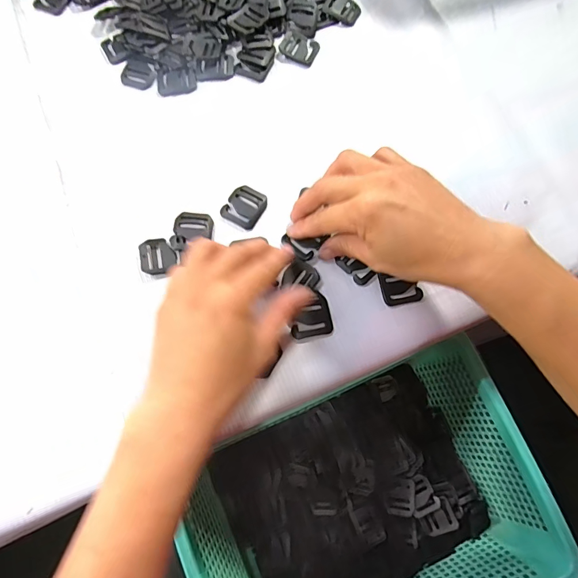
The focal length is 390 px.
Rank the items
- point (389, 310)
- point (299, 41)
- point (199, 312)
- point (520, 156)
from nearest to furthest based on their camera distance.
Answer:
1. point (199, 312)
2. point (389, 310)
3. point (520, 156)
4. point (299, 41)

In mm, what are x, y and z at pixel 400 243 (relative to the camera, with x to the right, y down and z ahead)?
(68, -27, 236)

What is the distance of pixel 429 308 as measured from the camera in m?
0.297

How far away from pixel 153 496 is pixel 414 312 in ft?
0.691

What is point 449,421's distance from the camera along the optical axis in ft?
1.375

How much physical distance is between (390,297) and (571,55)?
0.305 m

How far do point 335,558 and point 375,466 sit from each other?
93mm

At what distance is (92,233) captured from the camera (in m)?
0.317

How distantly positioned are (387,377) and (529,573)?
0.204 meters

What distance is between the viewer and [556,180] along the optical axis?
33.4 cm

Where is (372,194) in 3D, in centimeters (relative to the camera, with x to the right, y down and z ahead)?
(5.1, -5.8, 23.9)

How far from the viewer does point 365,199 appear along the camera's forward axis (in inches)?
9.39

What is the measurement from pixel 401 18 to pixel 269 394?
1.256 ft

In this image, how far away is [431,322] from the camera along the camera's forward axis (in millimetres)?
295

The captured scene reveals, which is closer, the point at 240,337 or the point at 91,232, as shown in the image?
the point at 240,337

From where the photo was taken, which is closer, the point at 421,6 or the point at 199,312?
the point at 199,312

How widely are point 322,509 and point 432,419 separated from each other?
15.5 centimetres

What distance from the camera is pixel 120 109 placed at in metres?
0.356

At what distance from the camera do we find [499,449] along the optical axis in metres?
0.370

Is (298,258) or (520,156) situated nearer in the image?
(298,258)

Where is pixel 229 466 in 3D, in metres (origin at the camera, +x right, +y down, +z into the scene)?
(-0.062, 0.186, 0.408)

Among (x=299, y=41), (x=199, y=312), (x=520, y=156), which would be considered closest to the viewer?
(x=199, y=312)

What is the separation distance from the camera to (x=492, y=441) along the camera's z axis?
14.79 inches
